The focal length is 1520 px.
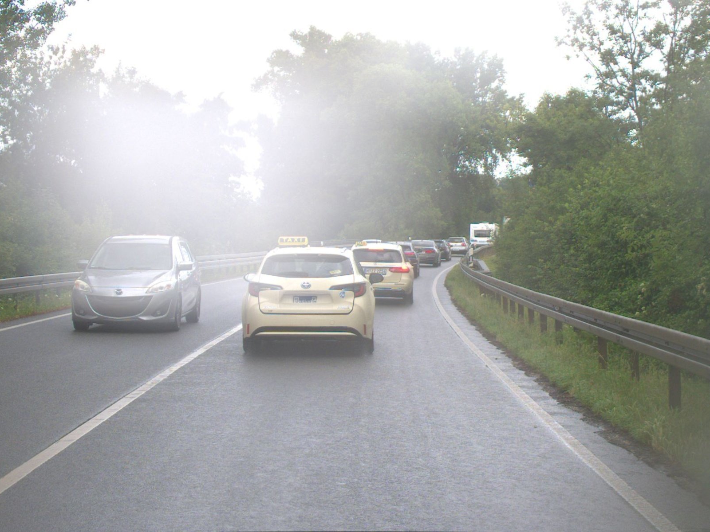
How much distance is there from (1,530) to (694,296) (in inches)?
483

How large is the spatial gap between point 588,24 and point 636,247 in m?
28.0

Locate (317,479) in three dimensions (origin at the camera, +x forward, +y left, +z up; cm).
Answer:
(982, 24, -137)

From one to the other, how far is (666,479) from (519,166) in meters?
48.0

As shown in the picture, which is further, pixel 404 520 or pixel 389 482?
pixel 389 482

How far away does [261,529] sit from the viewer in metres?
8.34

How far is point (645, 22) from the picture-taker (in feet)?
158

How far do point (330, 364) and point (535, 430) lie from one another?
657 centimetres

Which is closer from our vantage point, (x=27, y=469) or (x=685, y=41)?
(x=27, y=469)

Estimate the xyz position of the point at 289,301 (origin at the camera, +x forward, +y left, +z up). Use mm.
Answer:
(19311, 825, -443)

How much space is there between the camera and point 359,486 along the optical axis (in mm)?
9628

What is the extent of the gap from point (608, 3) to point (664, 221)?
86.6ft

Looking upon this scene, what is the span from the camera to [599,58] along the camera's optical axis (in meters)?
49.7

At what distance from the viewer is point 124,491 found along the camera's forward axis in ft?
30.4

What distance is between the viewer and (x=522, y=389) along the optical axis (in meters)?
15.9

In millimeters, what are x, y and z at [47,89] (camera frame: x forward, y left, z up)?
(61034, 12361, 7055)

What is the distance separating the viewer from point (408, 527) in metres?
8.16

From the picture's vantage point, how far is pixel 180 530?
8.20 metres

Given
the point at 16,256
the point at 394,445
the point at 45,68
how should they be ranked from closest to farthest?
the point at 394,445 → the point at 16,256 → the point at 45,68

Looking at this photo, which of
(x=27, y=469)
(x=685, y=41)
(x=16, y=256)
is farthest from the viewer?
(x=685, y=41)

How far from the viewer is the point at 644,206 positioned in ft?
75.9

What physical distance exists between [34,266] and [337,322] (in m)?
18.6

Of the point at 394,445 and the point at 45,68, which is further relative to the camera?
the point at 45,68
